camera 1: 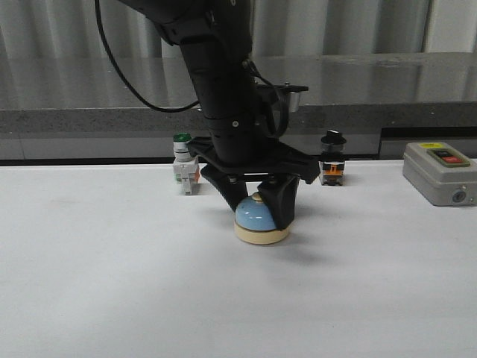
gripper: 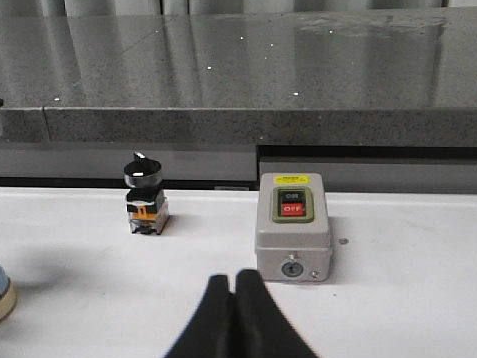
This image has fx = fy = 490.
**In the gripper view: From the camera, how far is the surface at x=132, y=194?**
Approximately 17.7 inches.

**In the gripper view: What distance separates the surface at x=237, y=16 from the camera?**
Approximately 39.7 inches.

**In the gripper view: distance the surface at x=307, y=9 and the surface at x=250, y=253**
Approximately 31.9 inches.

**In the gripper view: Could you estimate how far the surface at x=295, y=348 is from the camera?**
Approximately 3.2 inches.

